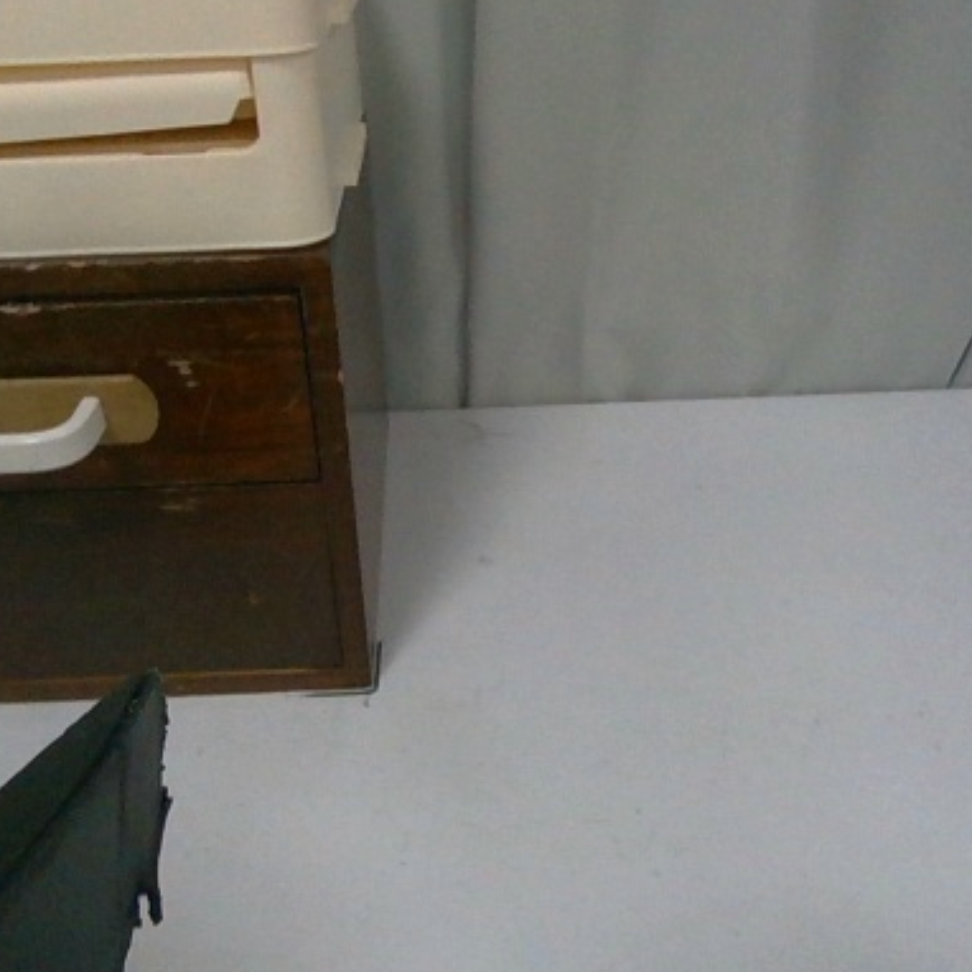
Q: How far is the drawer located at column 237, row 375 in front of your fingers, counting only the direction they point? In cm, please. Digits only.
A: 26.7
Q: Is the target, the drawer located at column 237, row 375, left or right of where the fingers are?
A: left
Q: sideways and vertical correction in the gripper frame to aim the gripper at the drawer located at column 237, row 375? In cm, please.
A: 9.0 to the left; 9.6 down
